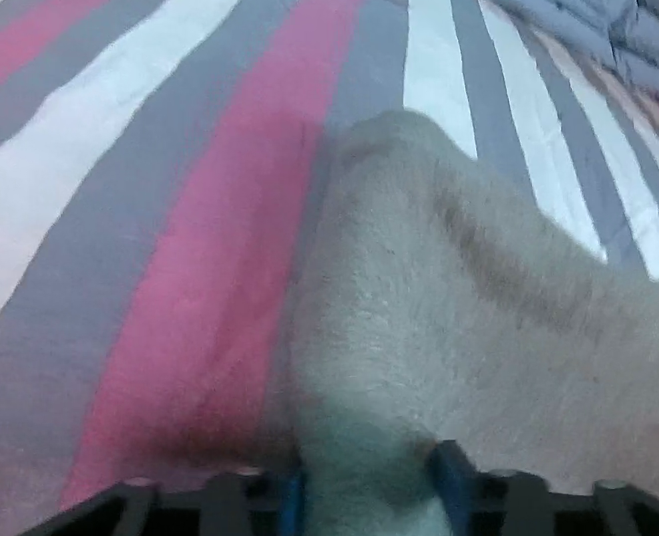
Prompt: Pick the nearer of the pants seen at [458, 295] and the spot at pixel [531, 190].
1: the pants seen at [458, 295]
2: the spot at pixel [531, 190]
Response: 1

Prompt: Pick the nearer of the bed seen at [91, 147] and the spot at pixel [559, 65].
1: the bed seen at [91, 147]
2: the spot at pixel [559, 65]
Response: 1

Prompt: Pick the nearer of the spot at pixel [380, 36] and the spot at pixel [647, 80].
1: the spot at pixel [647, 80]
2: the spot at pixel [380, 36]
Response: 2

